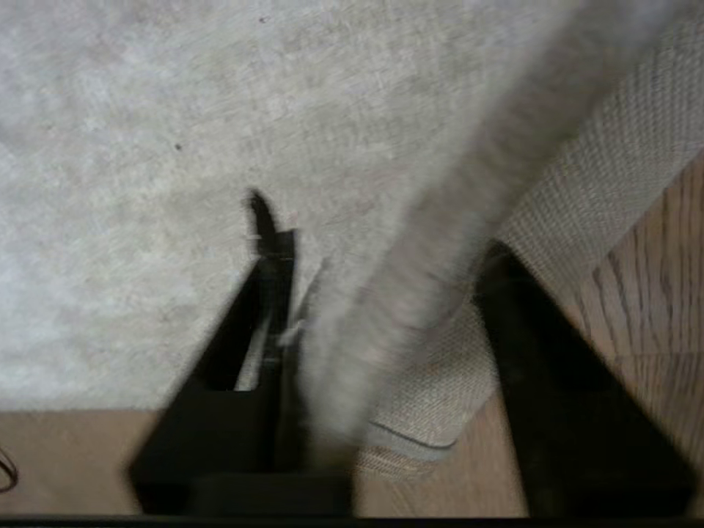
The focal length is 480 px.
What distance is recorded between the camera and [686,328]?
0.985 ft

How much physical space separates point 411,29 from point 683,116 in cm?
13.5

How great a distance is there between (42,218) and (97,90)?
0.410 ft

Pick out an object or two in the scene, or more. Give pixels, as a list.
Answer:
- woven tan backing [615,155]

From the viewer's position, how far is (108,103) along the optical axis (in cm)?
29.4

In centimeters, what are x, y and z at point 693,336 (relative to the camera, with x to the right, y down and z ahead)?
(21.6, 4.6, 30.3)

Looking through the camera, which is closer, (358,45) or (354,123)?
(358,45)

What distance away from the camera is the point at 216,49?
263 mm

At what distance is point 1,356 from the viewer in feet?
1.55

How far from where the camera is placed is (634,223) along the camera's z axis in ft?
0.87

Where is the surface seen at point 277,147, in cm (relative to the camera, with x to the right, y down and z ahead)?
(-4.4, -6.9, 28.6)

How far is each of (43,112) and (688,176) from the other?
1.254 feet

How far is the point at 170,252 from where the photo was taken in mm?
348

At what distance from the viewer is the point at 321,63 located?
25.5cm

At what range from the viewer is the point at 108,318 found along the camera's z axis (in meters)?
0.41

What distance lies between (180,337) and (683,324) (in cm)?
36.4

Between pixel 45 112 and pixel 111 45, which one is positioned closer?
pixel 111 45

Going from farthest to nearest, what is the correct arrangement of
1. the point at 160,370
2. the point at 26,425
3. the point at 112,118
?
the point at 26,425 > the point at 160,370 > the point at 112,118
